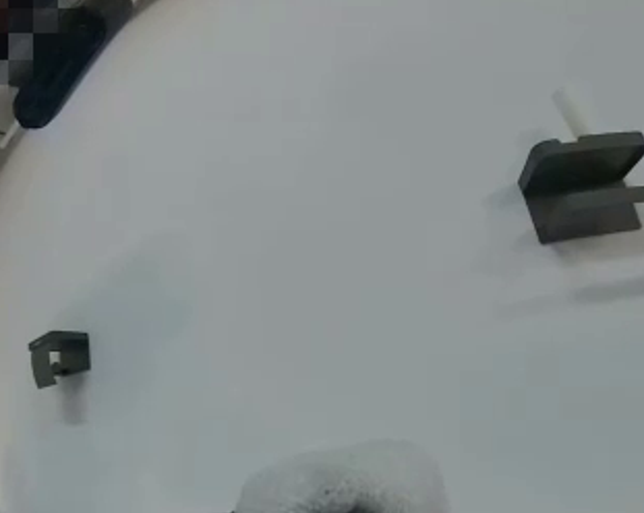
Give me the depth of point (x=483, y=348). 41.7 centimetres.
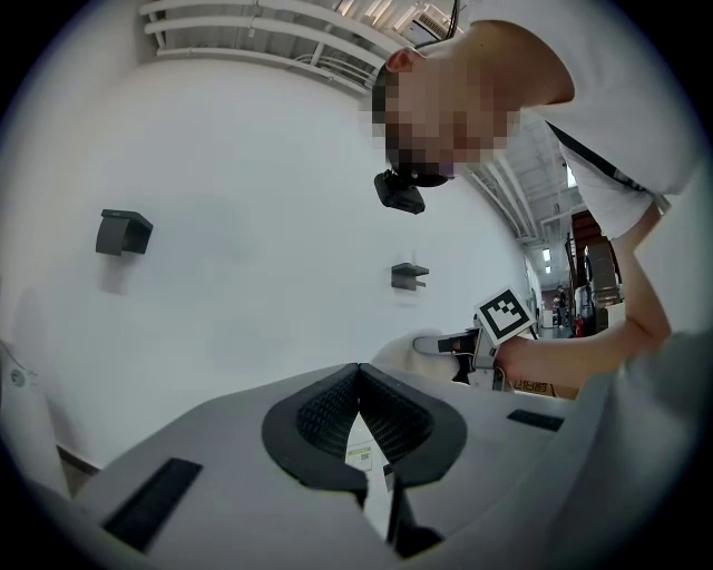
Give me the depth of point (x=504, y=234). 235.0 centimetres.
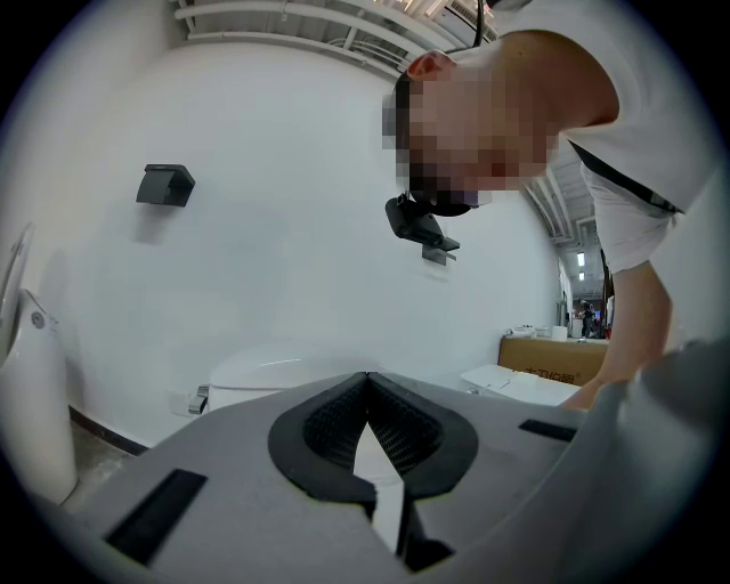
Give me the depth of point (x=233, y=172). 49.1 centimetres.
